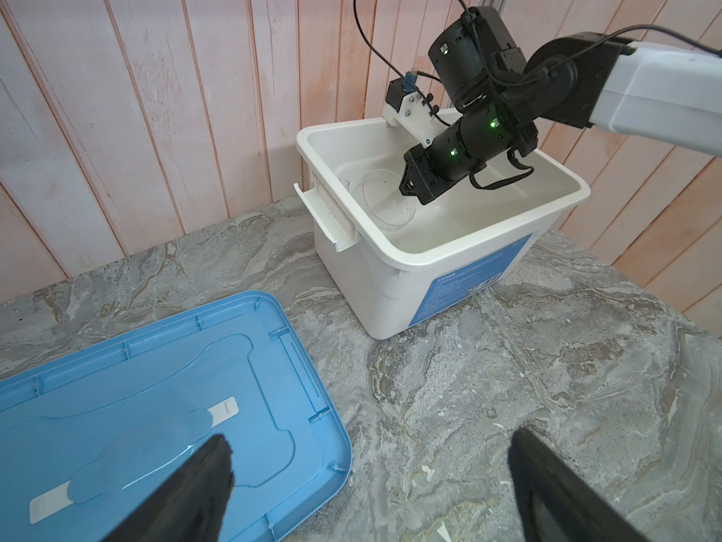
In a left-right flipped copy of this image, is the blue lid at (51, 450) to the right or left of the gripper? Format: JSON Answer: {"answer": "right"}
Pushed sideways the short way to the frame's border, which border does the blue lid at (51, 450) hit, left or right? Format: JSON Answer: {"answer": "left"}
